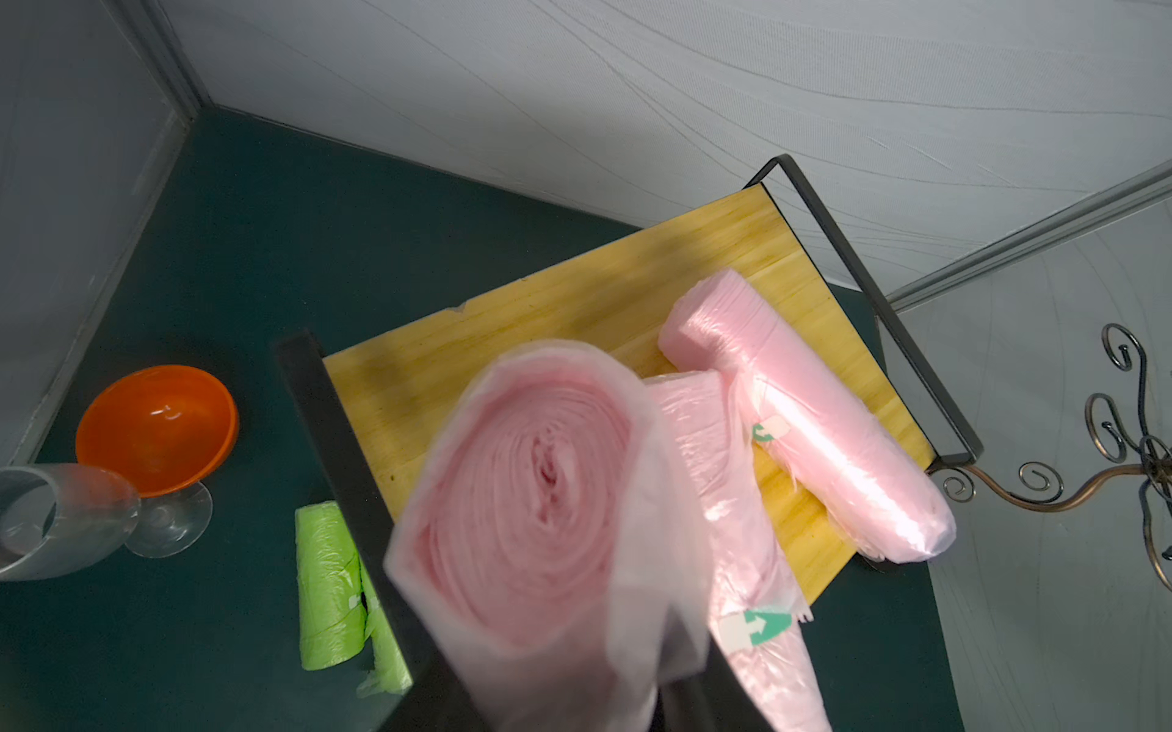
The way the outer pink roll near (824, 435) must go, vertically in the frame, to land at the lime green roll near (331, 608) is down.
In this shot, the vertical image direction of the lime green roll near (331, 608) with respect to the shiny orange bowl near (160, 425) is down.
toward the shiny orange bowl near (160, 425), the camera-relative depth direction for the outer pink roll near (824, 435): farther
